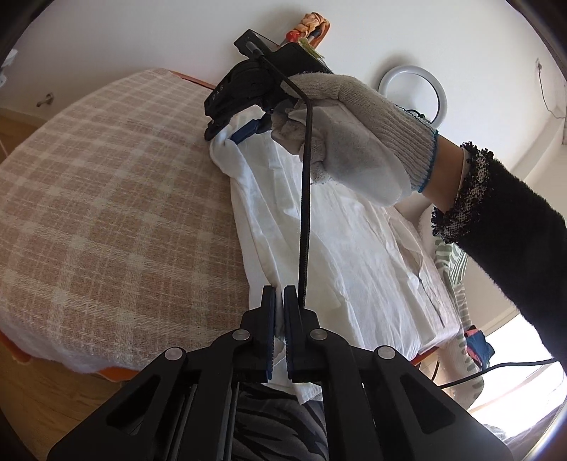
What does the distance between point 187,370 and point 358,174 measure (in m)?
0.153

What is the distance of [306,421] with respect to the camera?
14.7 centimetres

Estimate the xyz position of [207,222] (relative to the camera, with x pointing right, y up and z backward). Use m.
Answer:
(-0.063, 0.011, -0.183)

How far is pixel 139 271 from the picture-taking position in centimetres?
12.2

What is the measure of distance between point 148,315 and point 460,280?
157.1cm

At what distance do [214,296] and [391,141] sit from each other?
0.539 ft

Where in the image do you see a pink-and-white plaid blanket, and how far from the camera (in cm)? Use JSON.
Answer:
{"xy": [117, 212], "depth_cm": 13.3}

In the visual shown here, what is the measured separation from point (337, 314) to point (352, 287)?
96mm

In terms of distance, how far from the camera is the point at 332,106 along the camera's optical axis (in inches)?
5.57

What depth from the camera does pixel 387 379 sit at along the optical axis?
5.2 centimetres

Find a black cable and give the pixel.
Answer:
(305, 212)

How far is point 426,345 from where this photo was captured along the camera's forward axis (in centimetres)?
29.3

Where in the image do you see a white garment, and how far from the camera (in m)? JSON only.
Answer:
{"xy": [354, 241], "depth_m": 0.322}

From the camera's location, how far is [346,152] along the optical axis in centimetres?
14.1

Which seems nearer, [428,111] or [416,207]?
[428,111]

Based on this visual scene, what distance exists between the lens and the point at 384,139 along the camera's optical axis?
12.8 cm

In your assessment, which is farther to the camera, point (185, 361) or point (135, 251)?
point (135, 251)

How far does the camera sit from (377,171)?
0.138 m

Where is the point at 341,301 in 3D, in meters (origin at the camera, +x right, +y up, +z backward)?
(0.050, -0.053, -0.164)

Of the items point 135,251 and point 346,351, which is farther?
point 135,251
